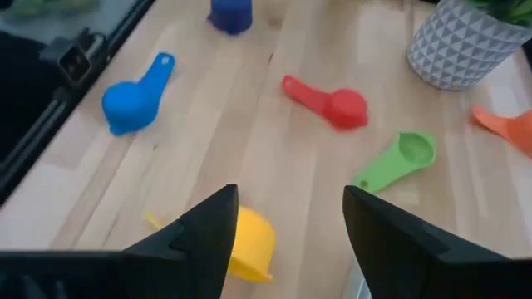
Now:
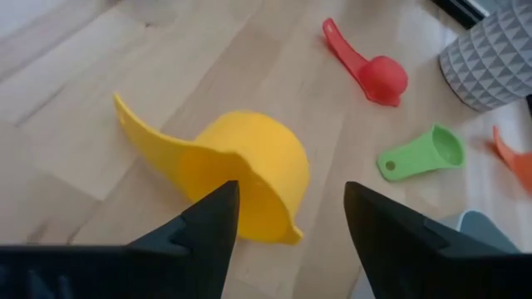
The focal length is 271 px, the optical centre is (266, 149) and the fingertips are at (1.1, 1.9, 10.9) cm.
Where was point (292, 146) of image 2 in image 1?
[258, 226]
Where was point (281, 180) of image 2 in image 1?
[250, 252]
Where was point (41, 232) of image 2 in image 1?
out of view
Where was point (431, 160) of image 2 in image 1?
[402, 167]
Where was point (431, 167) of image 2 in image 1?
[403, 173]
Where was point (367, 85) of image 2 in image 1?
[332, 119]
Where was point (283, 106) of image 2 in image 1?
[263, 166]
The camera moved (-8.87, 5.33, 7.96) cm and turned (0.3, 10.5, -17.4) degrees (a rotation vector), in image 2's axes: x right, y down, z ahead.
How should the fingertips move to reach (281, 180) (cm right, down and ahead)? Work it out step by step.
Match in image 1: (250, 252)
Lens distortion: small
Corrected for the turn = (250, 252) rotated by (-0.3, -10.5, 17.4) degrees = (168, 240)
Disparity in x = 168 − 281 = -113 px
Pixels from centre = 168 − 266 = -98 px
Depth = (focal length × move right − pixels from centre × move ahead) / disparity = (271 × (-8.87) − (-98) × 7.96) / (-113) = (-2403.77 − (-780.08)) / (-113) = -1623.69 / (-113) = 14.4 cm
Right of the camera = (x − centre x) × depth / focal length = (281 − 266) × 14.4 / 271 = 0.8 cm
Down from the camera = (y − centre y) × depth / focal length = (180 − 149) × 14.4 / 271 = 1.6 cm
Offset = (right, down, depth) − fingertips = (0.8, 1.6, 14.4) − (1.1, 1.9, 10.9) = (-0.3, -0.3, 3.5) cm
Between the fingers? no
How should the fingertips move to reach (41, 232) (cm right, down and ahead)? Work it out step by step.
Match in image 1: out of view, so can't triangulate
Estimated depth ≈ 14.3 cm
Right of the camera ≈ -12.1 cm
Down from the camera ≈ 4.4 cm
Offset = (right, down, depth) − fingertips = (-12.1, 4.4, 14.3) − (1.1, 1.9, 10.9) = (-13.2, 2.5, 3.4) cm
Between the fingers? no
